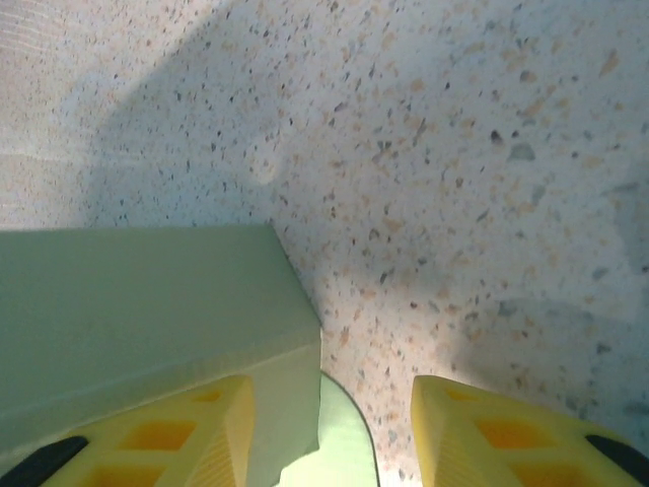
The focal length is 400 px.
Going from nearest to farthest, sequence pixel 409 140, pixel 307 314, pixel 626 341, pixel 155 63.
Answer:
pixel 626 341
pixel 409 140
pixel 307 314
pixel 155 63

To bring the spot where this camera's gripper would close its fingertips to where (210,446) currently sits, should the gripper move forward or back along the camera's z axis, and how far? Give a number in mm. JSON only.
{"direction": "back", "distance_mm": 29}

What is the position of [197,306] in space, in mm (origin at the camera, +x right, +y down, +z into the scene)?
(-34, 16, 104)

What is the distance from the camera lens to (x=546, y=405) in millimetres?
87

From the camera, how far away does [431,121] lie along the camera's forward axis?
0.329ft

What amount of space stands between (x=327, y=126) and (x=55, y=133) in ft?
0.871

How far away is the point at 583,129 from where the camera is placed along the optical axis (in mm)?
79

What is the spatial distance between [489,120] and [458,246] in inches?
1.18

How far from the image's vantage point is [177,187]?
0.597 ft

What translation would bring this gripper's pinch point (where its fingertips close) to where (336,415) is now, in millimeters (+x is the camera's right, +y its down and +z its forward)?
(2, 19, 34)

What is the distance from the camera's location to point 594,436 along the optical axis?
0.204ft

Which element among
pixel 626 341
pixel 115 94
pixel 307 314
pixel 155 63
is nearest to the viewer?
pixel 626 341

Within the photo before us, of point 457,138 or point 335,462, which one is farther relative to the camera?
point 335,462

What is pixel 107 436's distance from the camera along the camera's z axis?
0.211 ft

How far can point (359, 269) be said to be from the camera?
11.8 cm

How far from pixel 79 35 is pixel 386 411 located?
286 millimetres

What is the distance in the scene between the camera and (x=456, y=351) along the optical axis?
0.326ft

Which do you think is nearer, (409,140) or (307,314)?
(409,140)

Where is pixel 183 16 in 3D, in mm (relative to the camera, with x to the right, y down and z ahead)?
(-62, -101, 172)

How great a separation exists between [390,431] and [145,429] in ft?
0.229

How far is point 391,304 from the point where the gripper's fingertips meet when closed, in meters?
0.031

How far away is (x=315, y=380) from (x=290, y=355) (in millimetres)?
18

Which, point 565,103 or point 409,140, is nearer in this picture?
point 565,103

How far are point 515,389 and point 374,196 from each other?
0.197 ft

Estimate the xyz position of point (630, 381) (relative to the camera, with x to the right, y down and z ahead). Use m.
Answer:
(0.059, 0.026, 0.077)

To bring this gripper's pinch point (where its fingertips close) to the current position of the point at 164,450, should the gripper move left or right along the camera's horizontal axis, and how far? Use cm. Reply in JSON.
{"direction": "left", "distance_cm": 2.6}

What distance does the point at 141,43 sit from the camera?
0.648 ft
